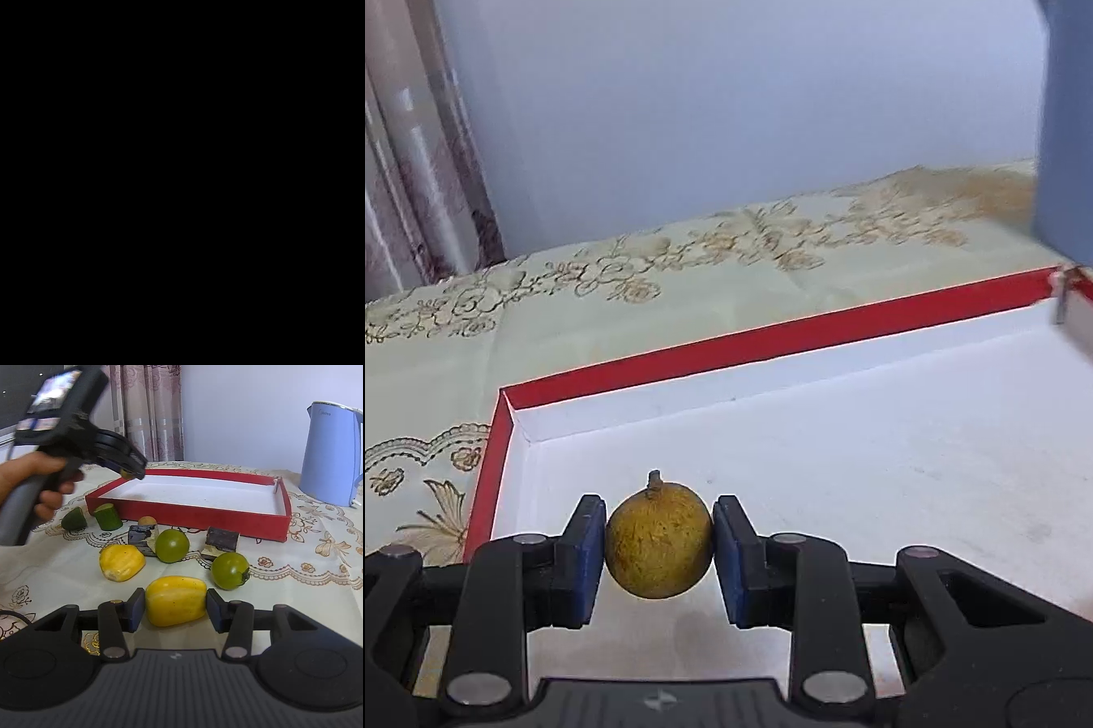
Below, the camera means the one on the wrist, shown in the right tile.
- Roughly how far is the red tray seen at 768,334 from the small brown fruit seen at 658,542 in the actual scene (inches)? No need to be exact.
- approx. 7 in
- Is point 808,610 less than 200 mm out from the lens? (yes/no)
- yes
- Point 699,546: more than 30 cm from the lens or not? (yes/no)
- no
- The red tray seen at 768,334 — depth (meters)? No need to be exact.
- approx. 0.30 m
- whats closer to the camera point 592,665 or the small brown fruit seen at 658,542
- the small brown fruit seen at 658,542
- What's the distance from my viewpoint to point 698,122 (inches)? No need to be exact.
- approx. 42 in
